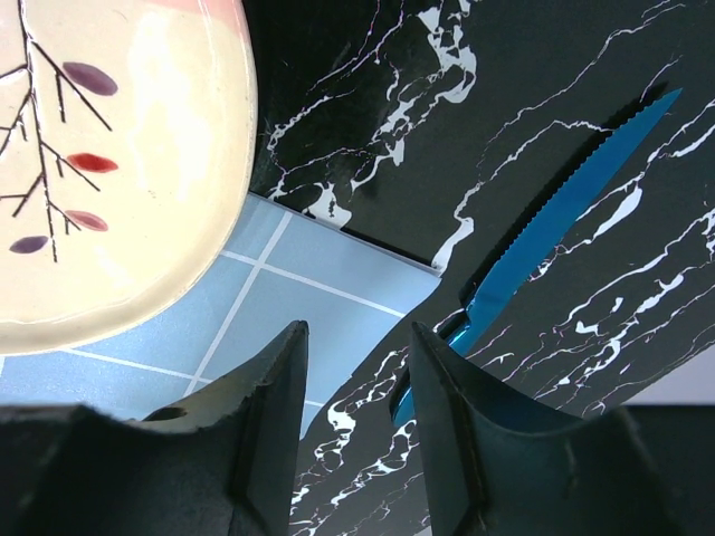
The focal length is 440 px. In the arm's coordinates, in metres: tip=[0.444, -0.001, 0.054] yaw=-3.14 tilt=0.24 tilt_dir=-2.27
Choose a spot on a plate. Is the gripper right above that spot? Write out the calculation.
Plate: pixel (127, 95)
Where the gripper would land: (340, 253)
Error right in the image ≈ -0.060 m
Error up in the image ≈ 0.070 m
Image right, in the arm's axes = (cos(yaw), sin(yaw)) = (cos(-3.14), sin(-3.14)) = (-1.000, -0.002)
Image up, in the arm's axes = (-sin(yaw), cos(yaw)) = (0.002, -1.000)
Move = error right · image right + error up · image up = -0.060 · (-1.000, -0.002) + 0.070 · (0.002, -1.000) = (0.060, -0.070) m
New position = tip + move = (0.444, -0.001) + (0.060, -0.070) = (0.504, -0.071) m
Length of the move = √(0.060² + (-0.070)²) = 0.092 m
Lined up (within 0.02 m)? 0.092 ≥ 0.02, so no
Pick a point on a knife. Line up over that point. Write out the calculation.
Knife: pixel (552, 222)
Where the gripper would land: (340, 253)
Error right in the image ≈ 0.089 m
Error up in the image ≈ 0.010 m
Image right, in the arm's axes = (cos(yaw), sin(yaw)) = (cos(-3.14), sin(-3.14)) = (-1.000, -0.002)
Image up, in the arm's axes = (-sin(yaw), cos(yaw)) = (0.002, -1.000)
Move = error right · image right + error up · image up = 0.089 · (-1.000, -0.002) + 0.010 · (0.002, -1.000) = (-0.089, -0.010) m
New position = tip + move = (0.444, -0.001) + (-0.089, -0.010) = (0.355, -0.011) m
Length of the move = √((-0.089)² + (-0.010)²) = 0.090 m
Already lined up (within 0.02 m)? 0.090 ≥ 0.02, so no
